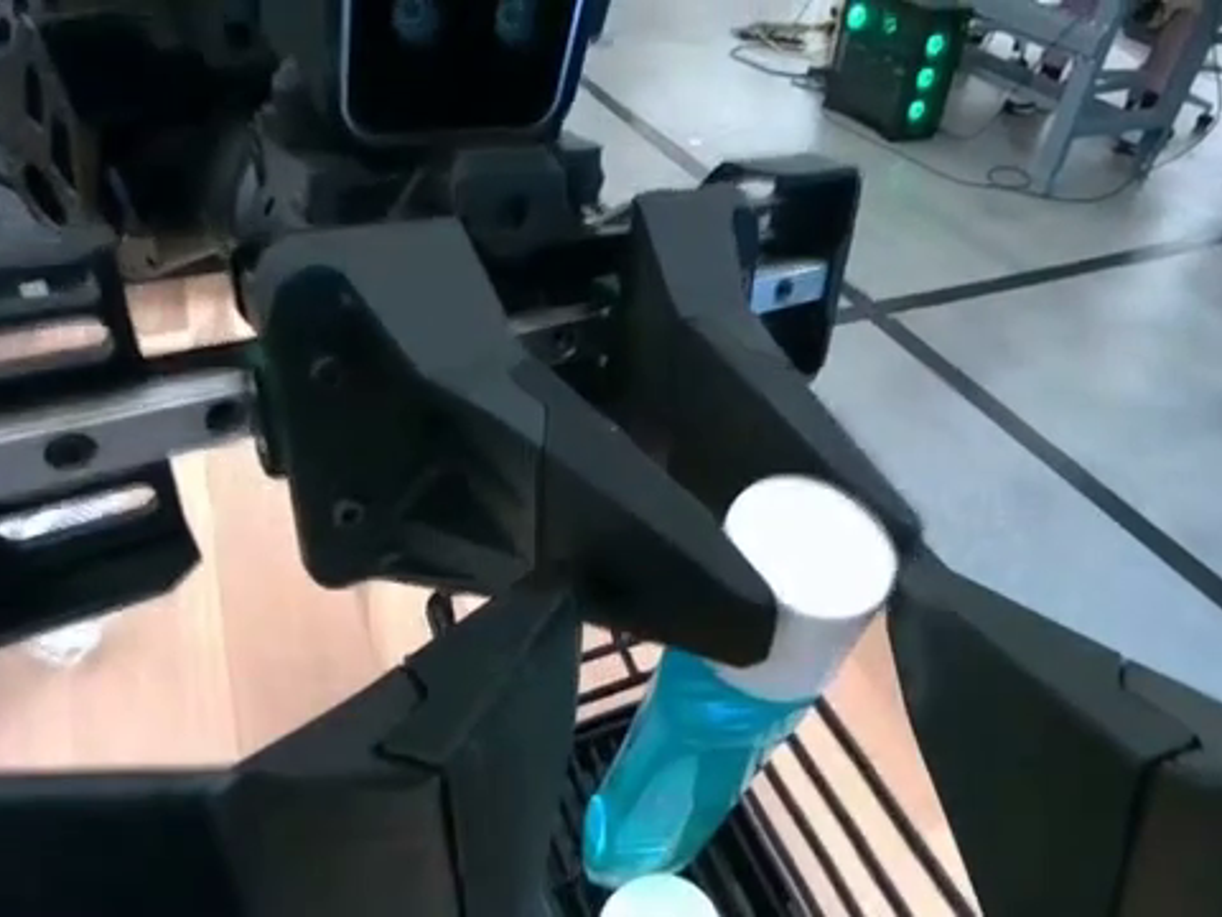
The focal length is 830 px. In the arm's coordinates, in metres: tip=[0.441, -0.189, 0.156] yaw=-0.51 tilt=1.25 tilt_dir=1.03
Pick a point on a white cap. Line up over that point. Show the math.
White cap: at (815, 546)
Going straight down, the gripper lands at: (748, 591)
Offset right in the image ~ 0.007 m
Offset up in the image ~ -0.001 m
Image right, in the arm's axes = (cos(yaw), sin(yaw)) = (cos(-0.51), sin(-0.51)) = (0.873, -0.488)
Image up, in the arm's axes = (-sin(yaw), cos(yaw)) = (0.488, 0.873)
Move = offset right * image right + offset up * image up = 0.007 * (0.873, -0.488) + (-0.001) * (0.488, 0.873) = (0.006, -0.004) m
New position = tip + move = (0.441, -0.189) + (0.006, -0.004) = (0.447, -0.193) m
Length of the move = sqrt(0.006**2 + (-0.004)**2) = 0.007 m
Lined up already (within 0.02 m)? 0.007 < 0.02, so yes
